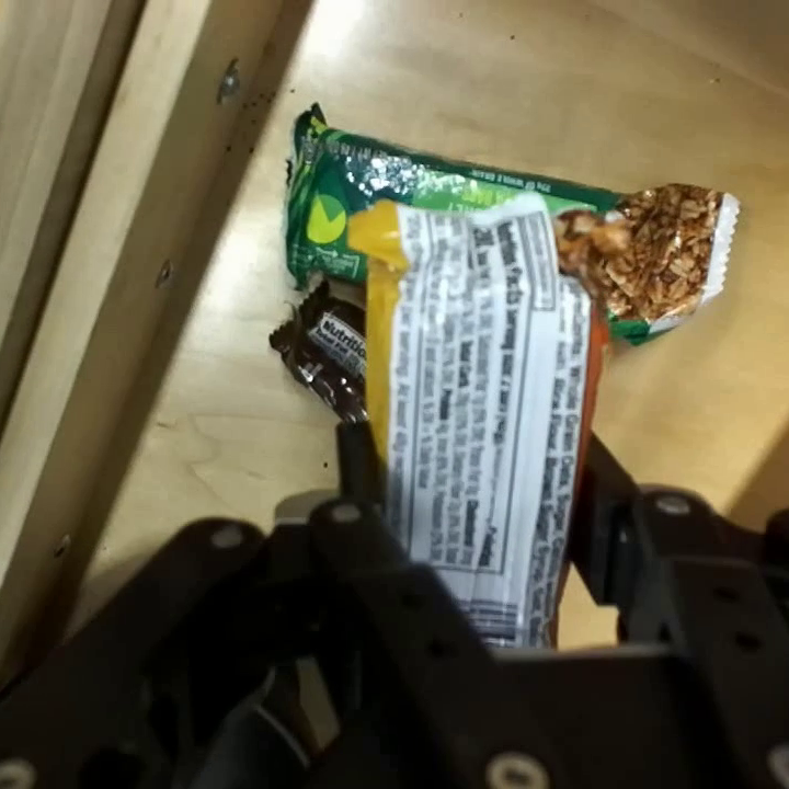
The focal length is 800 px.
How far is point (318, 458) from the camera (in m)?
0.287
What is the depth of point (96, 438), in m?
0.252
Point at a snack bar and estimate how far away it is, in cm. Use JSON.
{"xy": [481, 421], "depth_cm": 14.2}
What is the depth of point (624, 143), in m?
0.246
